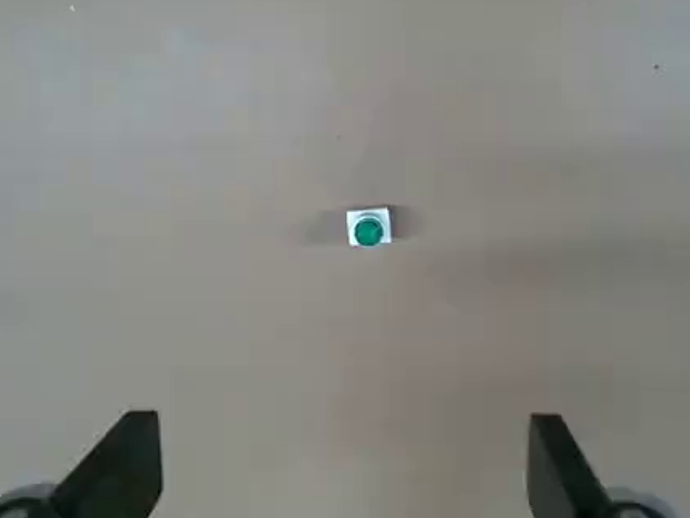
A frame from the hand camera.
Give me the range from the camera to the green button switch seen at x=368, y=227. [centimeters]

Close to 53.7 centimeters.

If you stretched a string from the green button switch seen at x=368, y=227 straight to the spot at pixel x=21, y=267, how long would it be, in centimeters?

~34.1 centimeters

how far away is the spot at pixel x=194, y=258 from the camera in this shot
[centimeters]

Approximately 61.0 centimeters.

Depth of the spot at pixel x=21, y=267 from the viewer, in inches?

It's roughly 24.4 inches from the lens.

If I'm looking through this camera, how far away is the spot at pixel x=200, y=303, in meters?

Its depth is about 0.619 meters.

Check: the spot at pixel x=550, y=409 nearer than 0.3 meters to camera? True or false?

False.

